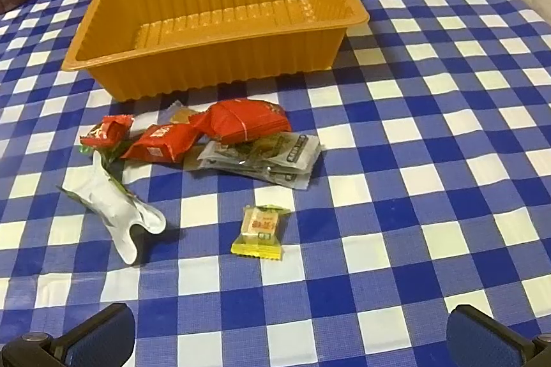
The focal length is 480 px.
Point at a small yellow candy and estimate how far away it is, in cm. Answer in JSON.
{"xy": [261, 232], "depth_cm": 31.1}
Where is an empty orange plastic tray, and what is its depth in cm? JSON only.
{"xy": [88, 52], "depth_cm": 41.2}
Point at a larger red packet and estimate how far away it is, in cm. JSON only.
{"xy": [244, 119], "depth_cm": 32.2}
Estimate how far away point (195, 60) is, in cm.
40.1
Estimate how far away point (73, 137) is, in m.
0.41
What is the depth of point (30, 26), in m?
0.58
